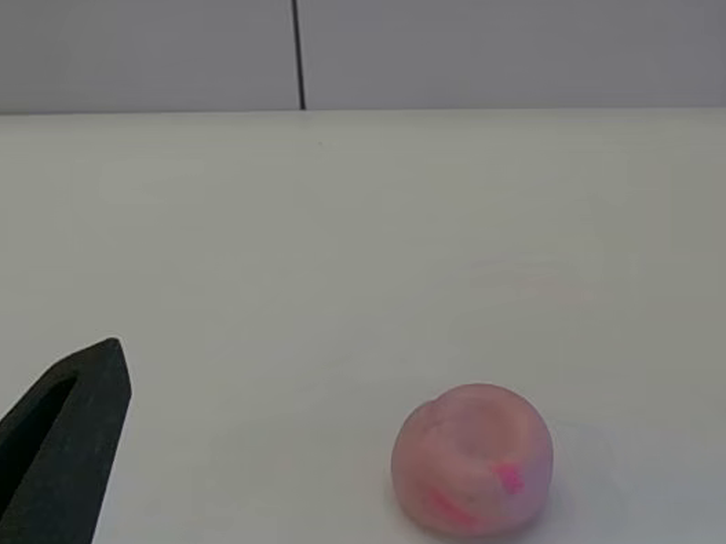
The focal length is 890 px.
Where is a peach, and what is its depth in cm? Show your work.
Location: (473, 457)
Edges: (391, 462), (553, 462)
Span in pixels = 553 - 391 = 162 px
Real span ≈ 6.4 cm
Depth = focal length × real span / span in pixels = 890 × 6.4 / 162 = 35.2 cm
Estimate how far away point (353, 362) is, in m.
0.463
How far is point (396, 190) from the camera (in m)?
0.606
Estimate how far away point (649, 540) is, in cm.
36.4
